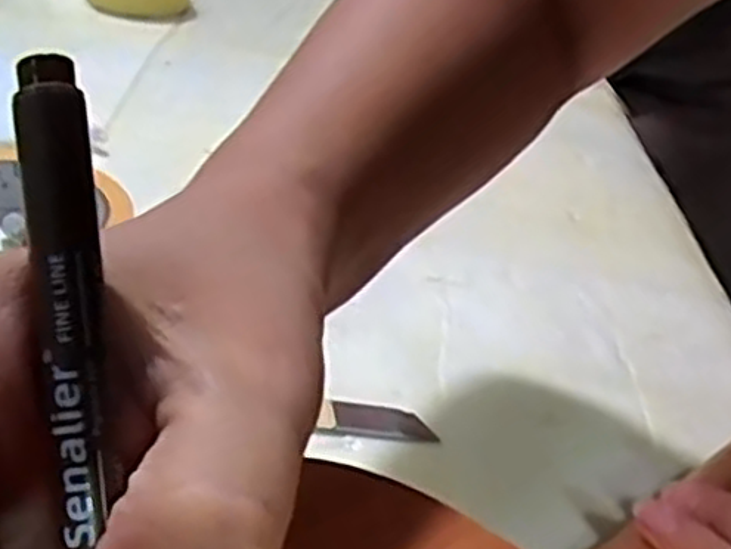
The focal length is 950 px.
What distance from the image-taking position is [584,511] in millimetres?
341

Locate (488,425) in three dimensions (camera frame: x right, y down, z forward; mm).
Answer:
(45, 58, 370)

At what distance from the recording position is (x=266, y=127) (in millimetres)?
219

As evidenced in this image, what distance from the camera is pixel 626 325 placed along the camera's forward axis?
460mm

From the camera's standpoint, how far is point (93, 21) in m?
0.70

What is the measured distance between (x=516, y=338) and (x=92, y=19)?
0.44 metres

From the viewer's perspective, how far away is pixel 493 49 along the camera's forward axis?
11.17 inches

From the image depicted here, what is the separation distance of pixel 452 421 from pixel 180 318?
0.24m

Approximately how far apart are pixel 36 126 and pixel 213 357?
42mm

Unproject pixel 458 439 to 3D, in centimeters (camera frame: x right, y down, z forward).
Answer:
(3.3, 6.1, 36.0)

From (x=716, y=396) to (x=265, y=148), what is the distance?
0.925ft

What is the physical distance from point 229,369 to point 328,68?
139 mm

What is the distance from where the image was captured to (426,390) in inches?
14.91

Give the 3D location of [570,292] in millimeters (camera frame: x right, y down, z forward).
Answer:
(93, 10, 469)

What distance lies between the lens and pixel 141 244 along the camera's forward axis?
150mm

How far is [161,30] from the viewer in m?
0.71

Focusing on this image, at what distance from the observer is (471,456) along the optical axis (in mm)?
354
